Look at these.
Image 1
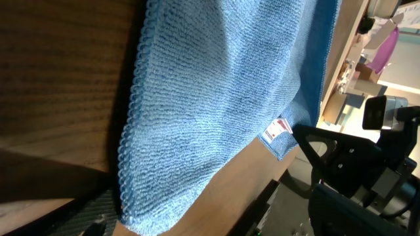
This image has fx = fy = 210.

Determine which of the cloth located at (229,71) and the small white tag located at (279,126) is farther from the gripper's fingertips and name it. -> small white tag
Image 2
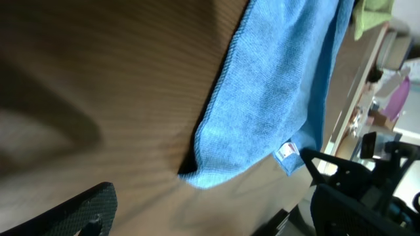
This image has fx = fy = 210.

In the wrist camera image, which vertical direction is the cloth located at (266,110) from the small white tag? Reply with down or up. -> up
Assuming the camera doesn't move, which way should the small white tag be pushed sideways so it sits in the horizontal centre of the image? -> left
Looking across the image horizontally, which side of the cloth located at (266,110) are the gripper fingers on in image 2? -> left
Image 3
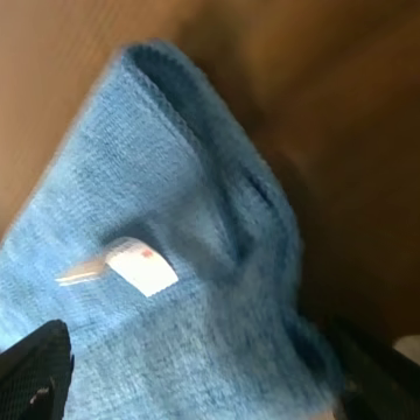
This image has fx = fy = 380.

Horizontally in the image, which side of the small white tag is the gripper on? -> right
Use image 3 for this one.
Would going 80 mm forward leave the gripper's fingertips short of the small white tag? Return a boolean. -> False
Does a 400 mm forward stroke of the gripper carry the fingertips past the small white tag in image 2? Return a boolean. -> True
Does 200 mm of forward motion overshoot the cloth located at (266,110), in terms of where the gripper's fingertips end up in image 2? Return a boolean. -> True
